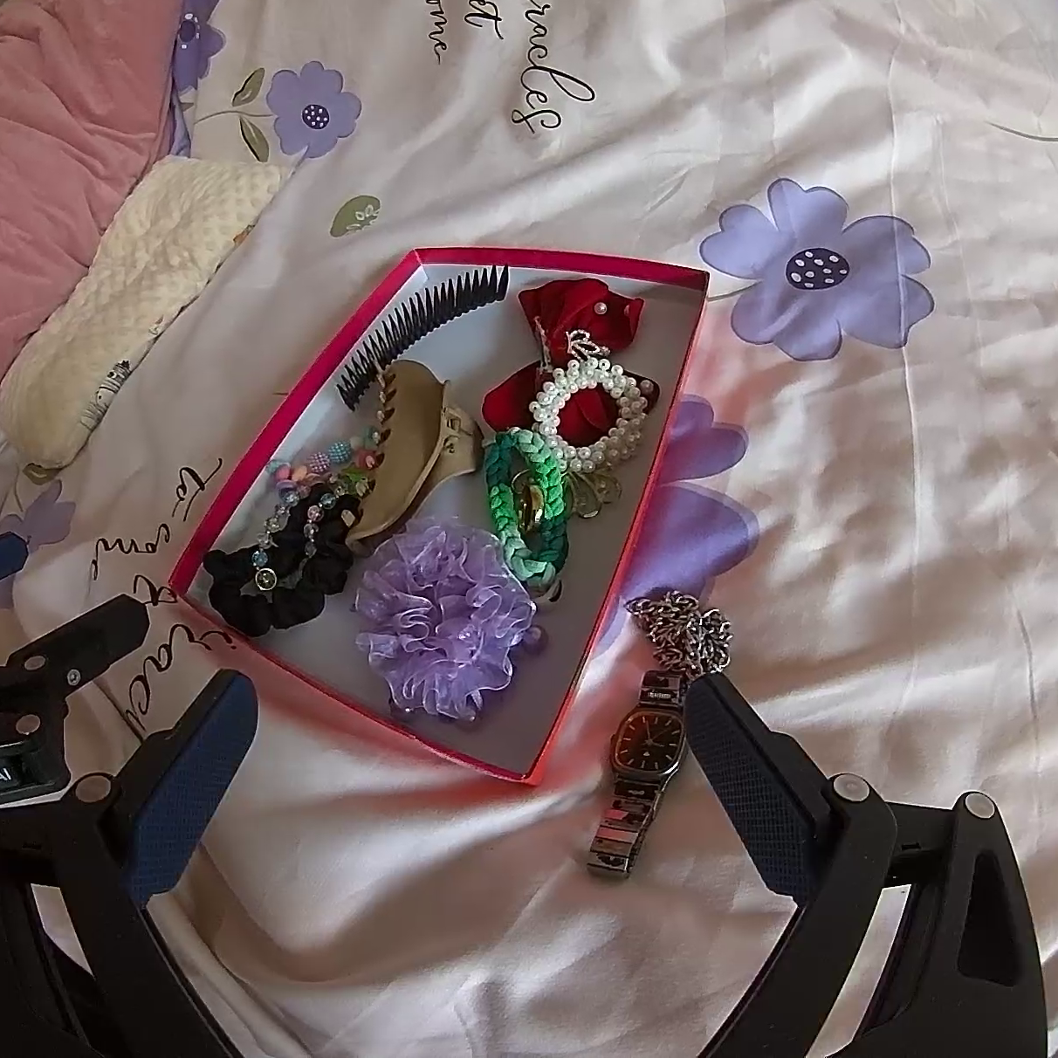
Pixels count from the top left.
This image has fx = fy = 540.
Query: Seen from behind a backlit sign showing this photo, does the purple scrunchie @ <443, 607> appear to the right or left of the watch @ <646, 752>?
Result: right
Query: Someone told to hand over the right one of the purple scrunchie @ <443, 607> and the watch @ <646, 752>, as seen in this photo, gives the purple scrunchie @ <443, 607>. Was that wrong?
Result: yes
